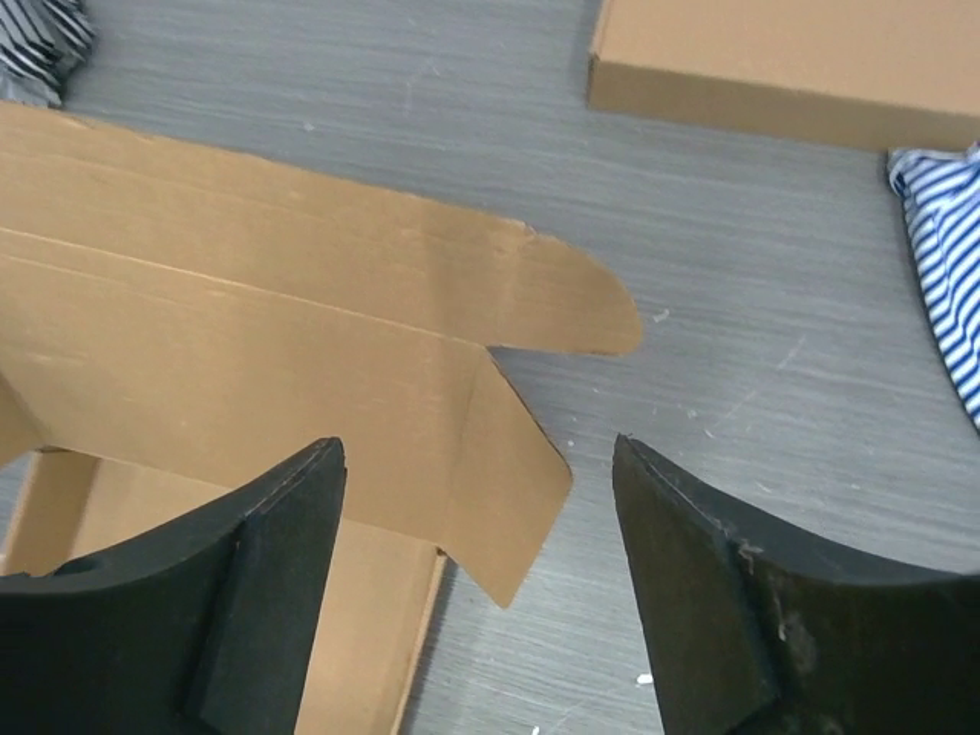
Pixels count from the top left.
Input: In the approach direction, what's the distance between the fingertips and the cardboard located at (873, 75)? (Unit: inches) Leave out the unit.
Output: 12.0
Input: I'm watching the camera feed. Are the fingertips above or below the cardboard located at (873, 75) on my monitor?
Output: below
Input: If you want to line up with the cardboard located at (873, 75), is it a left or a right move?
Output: right
